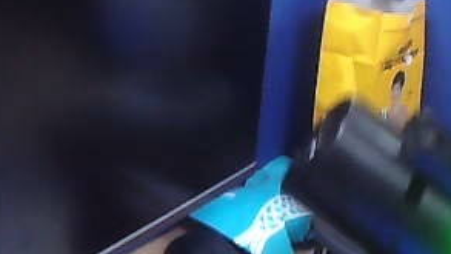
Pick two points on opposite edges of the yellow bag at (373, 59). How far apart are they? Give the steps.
Physical size ≈ 14.8 cm
Endpoints: (320, 56), (422, 62)
Size in pixels = √((422 - 320)² + (62 - 56)²) = 102 px
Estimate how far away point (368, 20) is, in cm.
88.6
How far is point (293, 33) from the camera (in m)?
0.982
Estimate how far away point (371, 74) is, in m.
0.895
